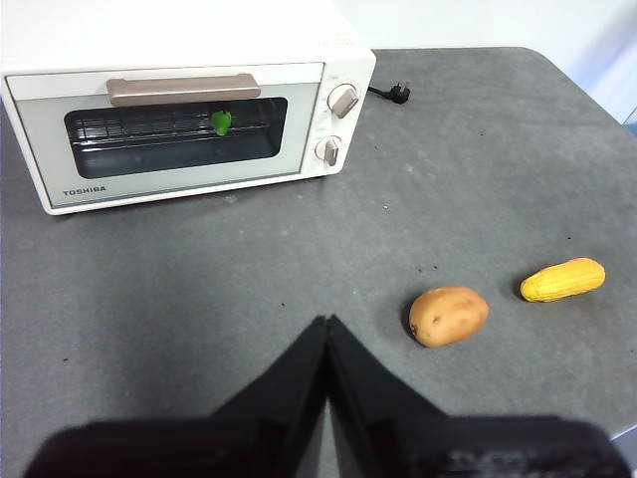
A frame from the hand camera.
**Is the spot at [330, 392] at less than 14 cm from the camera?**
Yes

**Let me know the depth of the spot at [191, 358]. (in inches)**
17.8 in

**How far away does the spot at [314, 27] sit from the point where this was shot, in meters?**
0.500 m

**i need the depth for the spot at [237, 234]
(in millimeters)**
562 mm

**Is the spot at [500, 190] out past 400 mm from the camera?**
Yes

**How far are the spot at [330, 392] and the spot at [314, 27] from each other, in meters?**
0.474 m

